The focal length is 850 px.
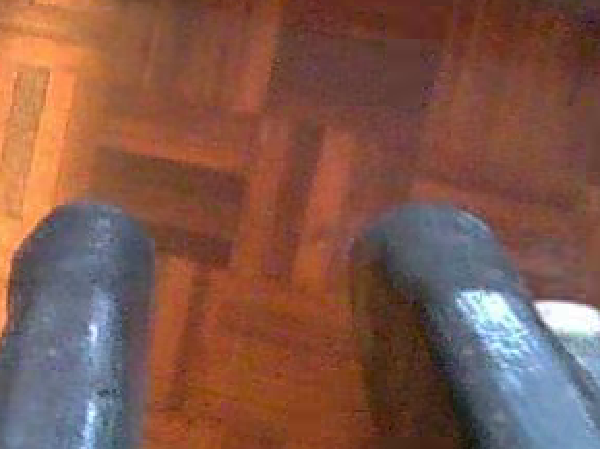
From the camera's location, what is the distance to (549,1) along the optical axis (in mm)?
663

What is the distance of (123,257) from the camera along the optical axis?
0.285 ft

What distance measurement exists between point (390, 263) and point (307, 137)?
577 millimetres

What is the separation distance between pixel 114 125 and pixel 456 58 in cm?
27.3

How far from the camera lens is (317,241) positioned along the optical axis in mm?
669

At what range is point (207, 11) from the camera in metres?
0.658

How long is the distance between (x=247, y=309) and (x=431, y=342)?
23.58 inches

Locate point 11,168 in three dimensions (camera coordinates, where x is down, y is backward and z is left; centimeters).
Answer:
(-4.6, -66.4, 23.8)

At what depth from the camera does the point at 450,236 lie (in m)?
0.091

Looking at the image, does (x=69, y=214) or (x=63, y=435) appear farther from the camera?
(x=69, y=214)

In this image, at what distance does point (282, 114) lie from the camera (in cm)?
66.4

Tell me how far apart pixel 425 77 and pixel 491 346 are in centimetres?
61.0

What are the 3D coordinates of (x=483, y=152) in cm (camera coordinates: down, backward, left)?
(-5.6, -66.6, -13.9)

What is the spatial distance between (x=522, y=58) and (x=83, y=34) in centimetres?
34.4

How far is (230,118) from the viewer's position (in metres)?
0.664

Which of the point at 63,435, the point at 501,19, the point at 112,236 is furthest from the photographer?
the point at 501,19

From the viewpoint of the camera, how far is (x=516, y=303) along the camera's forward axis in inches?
3.13

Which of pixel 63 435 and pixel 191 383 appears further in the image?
pixel 191 383

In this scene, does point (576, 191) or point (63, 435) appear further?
point (576, 191)

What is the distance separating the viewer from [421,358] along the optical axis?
80mm

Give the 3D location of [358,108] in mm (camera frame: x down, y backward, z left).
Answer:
(-91, -664, -44)

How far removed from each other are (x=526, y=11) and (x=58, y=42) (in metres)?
0.367

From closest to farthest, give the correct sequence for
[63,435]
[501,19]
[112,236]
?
[63,435]
[112,236]
[501,19]
